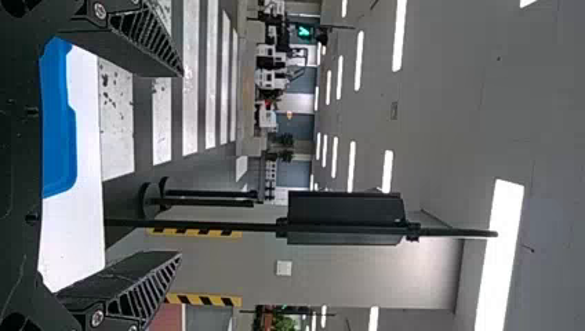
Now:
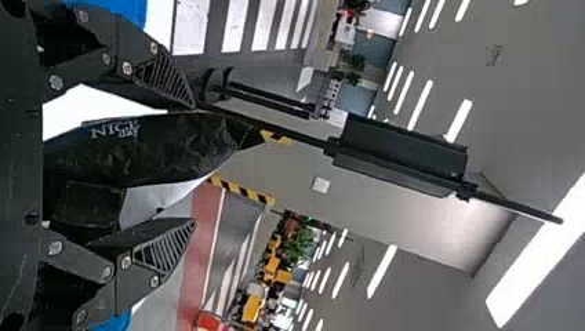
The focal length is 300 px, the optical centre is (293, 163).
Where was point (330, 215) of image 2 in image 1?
[303, 297]
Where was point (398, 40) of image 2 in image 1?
[315, 114]
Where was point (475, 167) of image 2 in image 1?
[415, 206]
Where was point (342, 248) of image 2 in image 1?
[327, 327]
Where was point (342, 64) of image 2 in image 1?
[273, 145]
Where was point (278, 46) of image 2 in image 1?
[208, 145]
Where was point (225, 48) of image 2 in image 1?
[156, 161]
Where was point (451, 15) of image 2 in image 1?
[351, 87]
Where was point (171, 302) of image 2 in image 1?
out of view
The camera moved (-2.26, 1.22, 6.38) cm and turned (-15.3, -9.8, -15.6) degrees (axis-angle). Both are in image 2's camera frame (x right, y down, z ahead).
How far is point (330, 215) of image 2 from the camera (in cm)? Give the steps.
Same point in image 1: (303, 297)
Lens distortion: small
Corrected for the turn = (303, 297) rotated by (15.3, 9.8, 15.6) degrees = (328, 216)
Disparity in x = 328 - 330 = -2 px, too small to triangulate
Estimated depth ~ 272.6 cm
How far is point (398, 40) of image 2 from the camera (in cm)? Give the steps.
Same point in image 1: (315, 114)
Lens distortion: small
Corrected for the turn = (315, 114) rotated by (15.3, 9.8, 15.6) degrees = (397, 40)
Disparity in x = 397 - 398 = -1 px, too small to triangulate
Estimated depth ~ 968.1 cm
